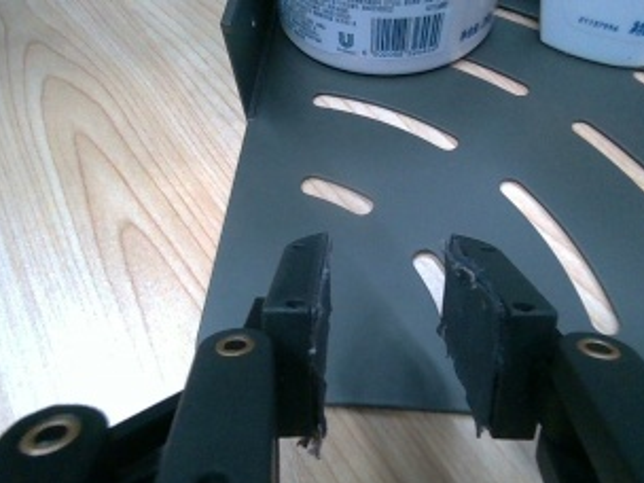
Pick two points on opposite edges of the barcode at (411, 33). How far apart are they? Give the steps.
Real span ≈ 2.4 cm
Edges: (370, 36), (438, 32)
Apparent span = √((438 − 370)² + (36 − 32)²) = 68 px
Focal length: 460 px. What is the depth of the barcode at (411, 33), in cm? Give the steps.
Depth = focal length × real span ÷ apparent span = 460 × 2.4 ÷ 68 = 16.2 cm
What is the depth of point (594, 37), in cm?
17.0
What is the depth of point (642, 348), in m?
0.121
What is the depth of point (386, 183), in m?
0.153
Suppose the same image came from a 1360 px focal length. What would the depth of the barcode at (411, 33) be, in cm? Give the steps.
Depth = focal length × real span ÷ apparent span = 1360 × 2.4 ÷ 68 = 48.0 cm
